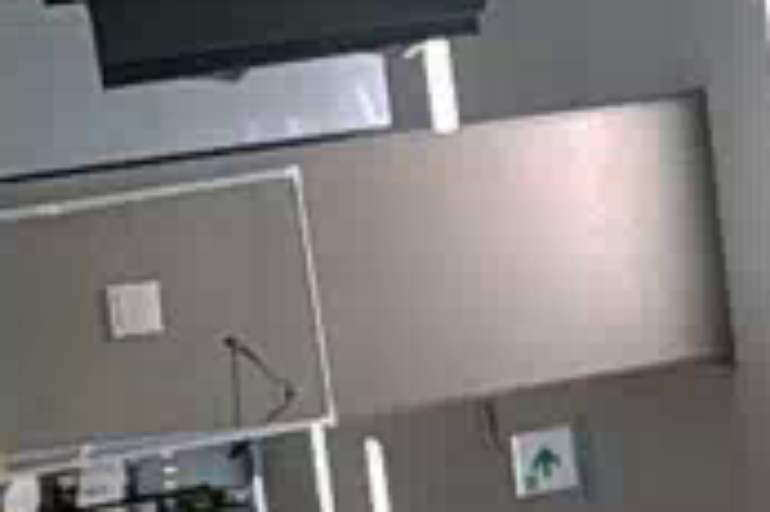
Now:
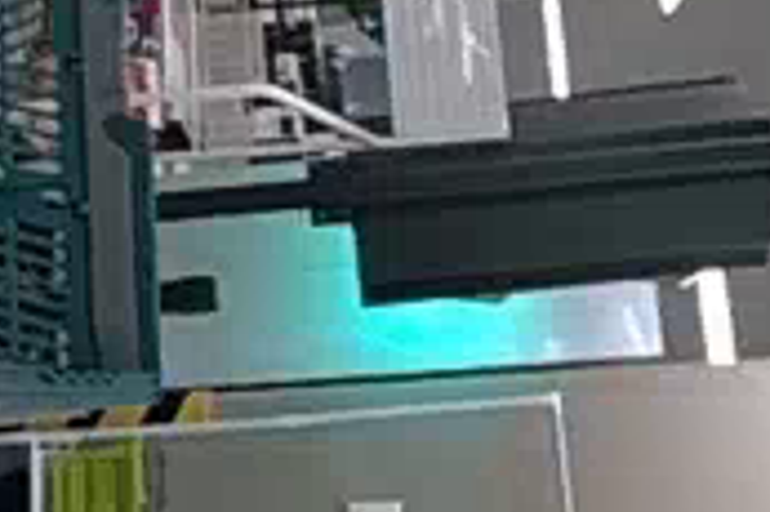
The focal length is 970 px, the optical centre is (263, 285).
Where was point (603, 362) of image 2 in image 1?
[338, 136]
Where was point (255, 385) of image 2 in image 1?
[2, 179]
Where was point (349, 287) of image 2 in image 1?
[90, 71]
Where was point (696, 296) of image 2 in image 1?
[422, 66]
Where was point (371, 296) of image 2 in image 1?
[111, 78]
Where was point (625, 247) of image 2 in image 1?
[347, 19]
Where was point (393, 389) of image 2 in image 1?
[142, 173]
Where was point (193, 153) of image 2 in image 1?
out of view
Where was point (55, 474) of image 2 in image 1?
out of view
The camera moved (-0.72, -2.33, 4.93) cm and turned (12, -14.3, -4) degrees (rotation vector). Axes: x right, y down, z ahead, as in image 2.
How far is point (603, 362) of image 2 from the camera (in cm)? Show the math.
Match in image 1: (338, 136)
Lens distortion: small
Without the rotation = (338, 136) rotated by (-12, 14.3, 4) degrees = (594, 353)
Disparity in x = 594 - 603 = -9 px, too small to triangulate
Depth by eye ~ 232.5 cm
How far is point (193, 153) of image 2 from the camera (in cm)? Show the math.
Match in image 1: out of view, so can't triangulate
Depth by eye ~ 164.3 cm
